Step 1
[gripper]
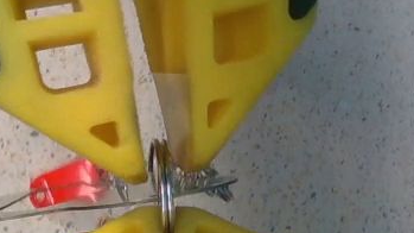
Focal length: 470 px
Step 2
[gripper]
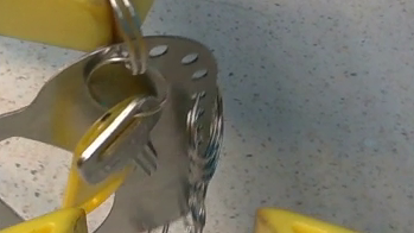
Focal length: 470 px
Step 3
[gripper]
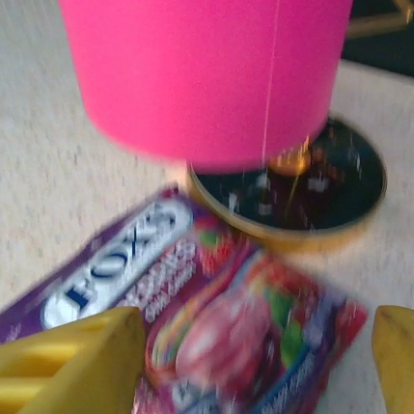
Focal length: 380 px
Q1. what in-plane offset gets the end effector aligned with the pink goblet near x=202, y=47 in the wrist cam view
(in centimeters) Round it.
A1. 1 cm left, then 6 cm up

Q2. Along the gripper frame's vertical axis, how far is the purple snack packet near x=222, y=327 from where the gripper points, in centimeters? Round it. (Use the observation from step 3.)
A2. 7 cm down

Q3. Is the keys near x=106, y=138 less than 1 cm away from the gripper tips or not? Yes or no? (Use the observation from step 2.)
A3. no

